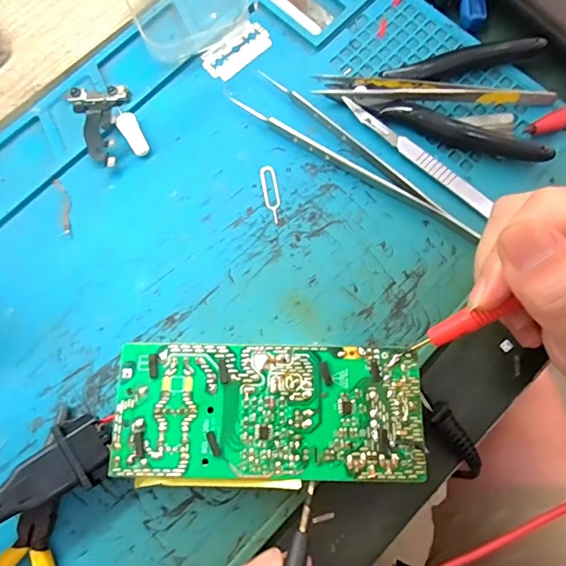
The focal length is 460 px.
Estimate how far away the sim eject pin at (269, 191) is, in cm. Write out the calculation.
Edge pixels: (265, 165), (277, 225)
Real size ≈ 3.2 cm
Size in pixels = √((277 - 265)² + (225 - 165)²) = 61 px
Distance = focal length · real size / size in pixels = 460 · 3.2 / 61 = 24.1 cm
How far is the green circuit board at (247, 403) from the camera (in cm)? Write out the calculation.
Edge pixels: (114, 411), (422, 411)
Real size ≈ 14.2 cm
Size in pixels = 422 - 114 = 308 px
Distance = focal length · real size / size in pixels = 460 · 14.2 / 308 = 21.2 cm
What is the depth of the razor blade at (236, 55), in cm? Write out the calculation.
Edge pixels: (207, 72), (264, 28)
Real size ≈ 4.2 cm
Size in pixels = √((264 - 207)² + (72 - 28)²) = 72 px
Distance = focal length · real size / size in pixels = 460 · 4.2 / 72 = 26.8 cm
